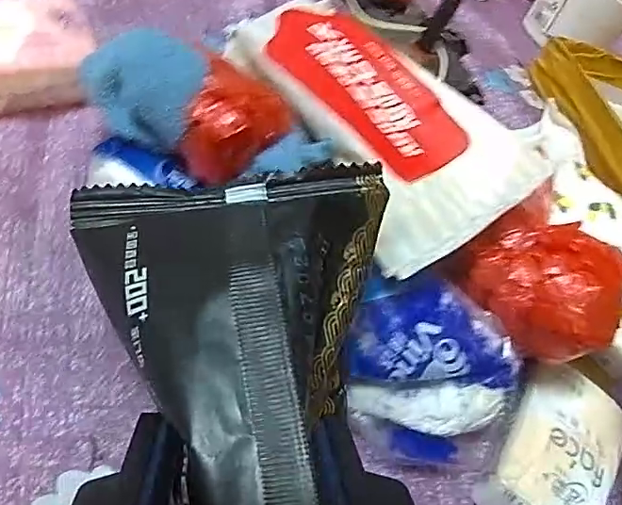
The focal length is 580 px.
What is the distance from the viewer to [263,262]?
0.11 metres

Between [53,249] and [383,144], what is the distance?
0.10 m

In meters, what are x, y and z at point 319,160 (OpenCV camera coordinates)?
(0.003, -0.027, 0.167)

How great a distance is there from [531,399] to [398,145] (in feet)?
0.31

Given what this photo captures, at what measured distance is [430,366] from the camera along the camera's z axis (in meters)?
0.16

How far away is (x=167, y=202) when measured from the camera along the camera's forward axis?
12.1 cm

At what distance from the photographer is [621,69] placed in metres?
0.43

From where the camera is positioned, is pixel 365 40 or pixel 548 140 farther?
pixel 548 140

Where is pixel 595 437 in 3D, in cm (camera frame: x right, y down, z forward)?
(10.1, 6.2, 17.7)

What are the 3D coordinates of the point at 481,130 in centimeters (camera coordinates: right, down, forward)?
(5.7, -4.0, 18.4)

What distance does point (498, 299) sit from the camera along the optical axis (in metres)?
0.17

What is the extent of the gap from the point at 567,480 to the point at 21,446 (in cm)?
16.1

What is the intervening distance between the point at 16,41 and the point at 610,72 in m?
0.44

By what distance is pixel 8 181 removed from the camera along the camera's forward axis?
0.571 feet

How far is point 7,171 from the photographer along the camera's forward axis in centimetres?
17.7

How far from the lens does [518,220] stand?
175 mm

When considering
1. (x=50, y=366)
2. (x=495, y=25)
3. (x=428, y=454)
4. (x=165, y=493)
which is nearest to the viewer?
(x=165, y=493)

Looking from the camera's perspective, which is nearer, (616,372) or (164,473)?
(164,473)

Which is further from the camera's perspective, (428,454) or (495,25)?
(495,25)

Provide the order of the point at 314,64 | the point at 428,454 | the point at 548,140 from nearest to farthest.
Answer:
the point at 428,454
the point at 314,64
the point at 548,140

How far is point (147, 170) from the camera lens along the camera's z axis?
6.61 inches

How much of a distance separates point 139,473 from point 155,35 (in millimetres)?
133
